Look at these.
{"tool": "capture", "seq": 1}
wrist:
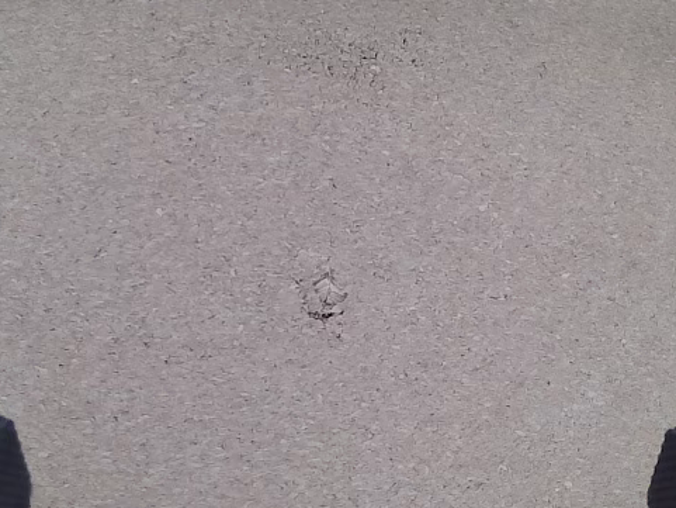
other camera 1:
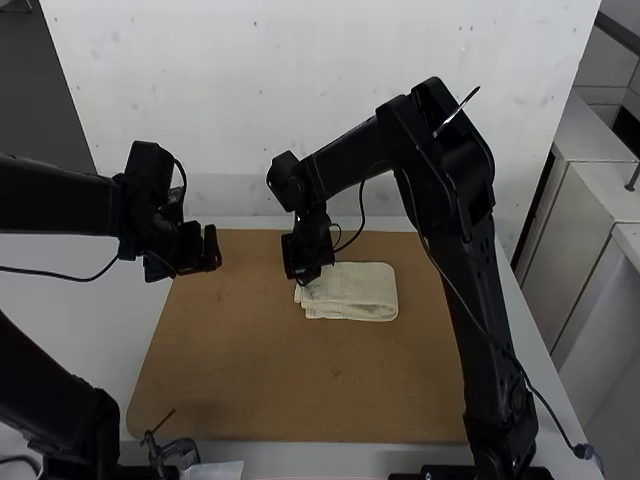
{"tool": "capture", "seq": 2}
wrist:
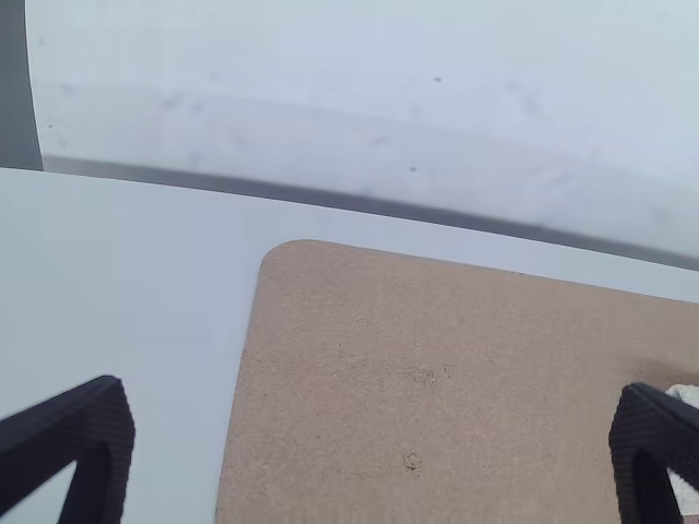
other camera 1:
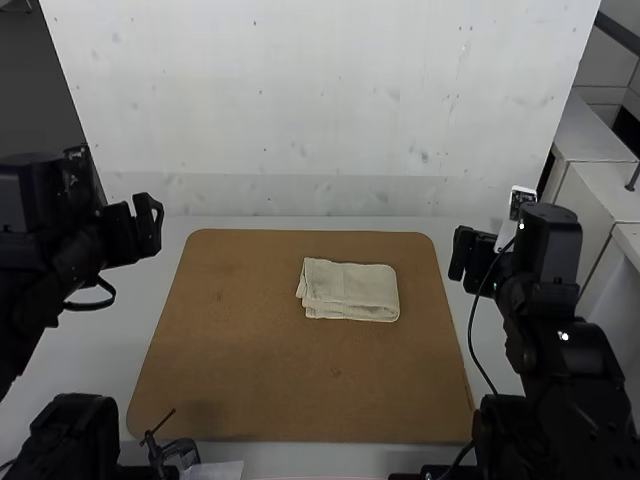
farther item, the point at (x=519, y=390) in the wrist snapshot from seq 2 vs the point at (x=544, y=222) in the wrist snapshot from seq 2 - The point at (x=544, y=222) in the wrist snapshot from seq 2.
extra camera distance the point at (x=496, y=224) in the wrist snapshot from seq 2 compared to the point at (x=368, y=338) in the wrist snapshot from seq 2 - 30.3 cm.
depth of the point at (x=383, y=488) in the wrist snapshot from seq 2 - 36.2 cm.
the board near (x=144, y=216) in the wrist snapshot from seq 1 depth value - 20.5 cm.
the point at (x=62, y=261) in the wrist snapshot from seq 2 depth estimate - 42.7 cm.
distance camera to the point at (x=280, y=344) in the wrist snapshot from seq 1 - 20.8 cm.
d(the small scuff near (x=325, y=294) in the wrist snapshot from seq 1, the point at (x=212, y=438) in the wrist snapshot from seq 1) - 5.0 cm.
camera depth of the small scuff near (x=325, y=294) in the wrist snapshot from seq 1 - 21.3 cm.
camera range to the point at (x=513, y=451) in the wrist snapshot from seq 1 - 21.8 cm.
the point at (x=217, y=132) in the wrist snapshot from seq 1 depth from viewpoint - 21.2 cm.
